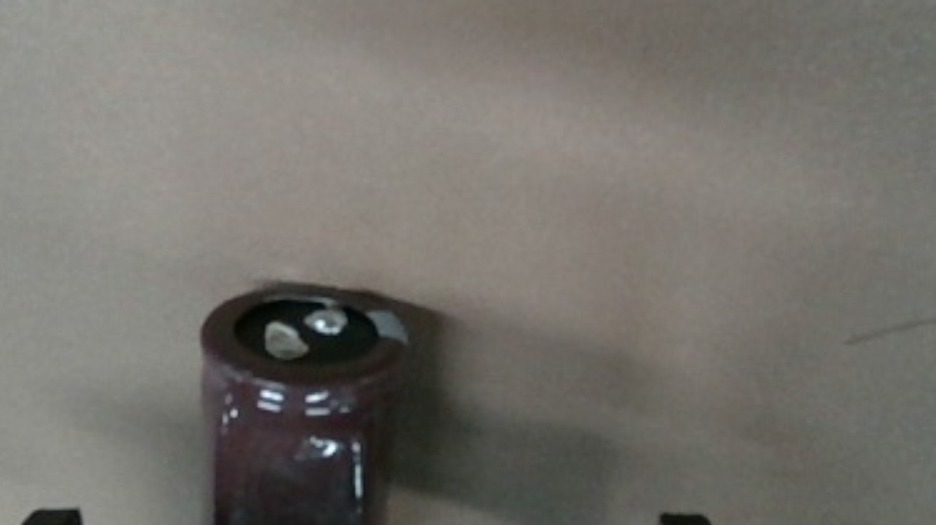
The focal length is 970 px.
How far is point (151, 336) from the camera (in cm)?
16.4
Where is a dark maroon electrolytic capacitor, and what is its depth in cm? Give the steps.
Location: (294, 518)
Endpoints: (208, 498), (383, 501)
Size in pixels = √((383 − 208)² + (501 − 498)²) = 175 px
Real size ≈ 2.5 cm
Depth = focal length × real size ÷ size in pixels = 970 × 2.5 ÷ 175 = 13.9 cm
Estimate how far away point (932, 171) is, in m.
0.14
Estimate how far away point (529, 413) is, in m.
0.16
